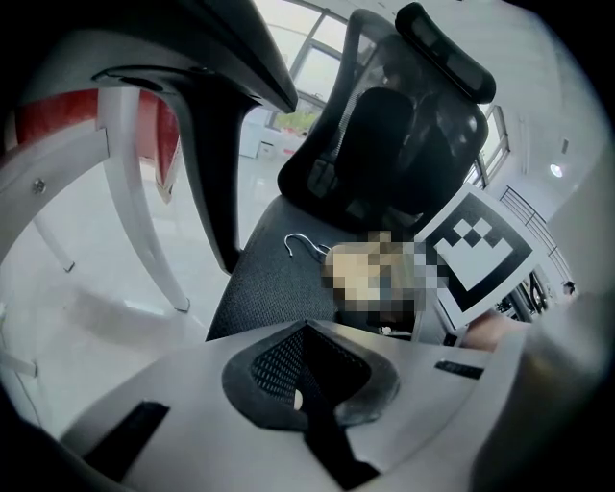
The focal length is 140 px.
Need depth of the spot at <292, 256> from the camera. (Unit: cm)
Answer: 21.8
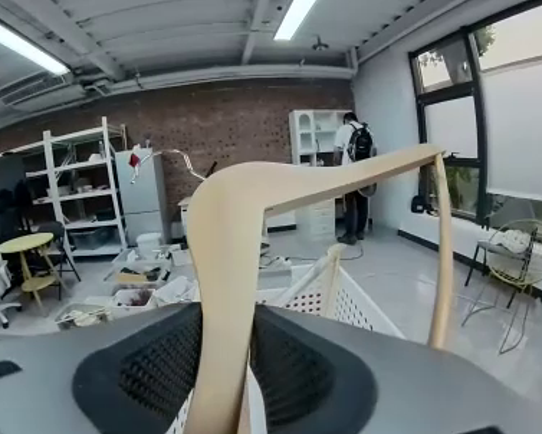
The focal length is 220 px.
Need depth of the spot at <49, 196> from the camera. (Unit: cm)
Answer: 234.1
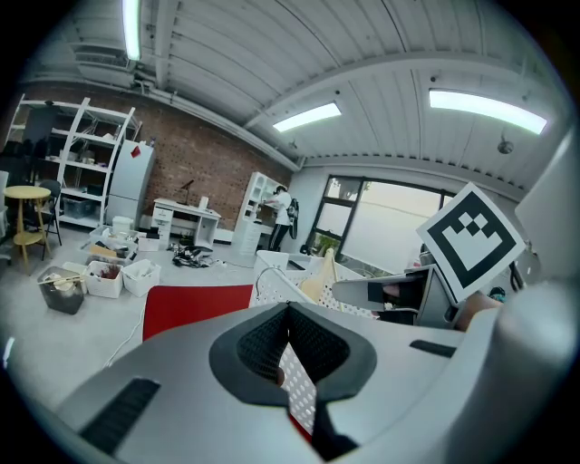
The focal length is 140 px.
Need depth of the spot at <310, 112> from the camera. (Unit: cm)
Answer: 150.0
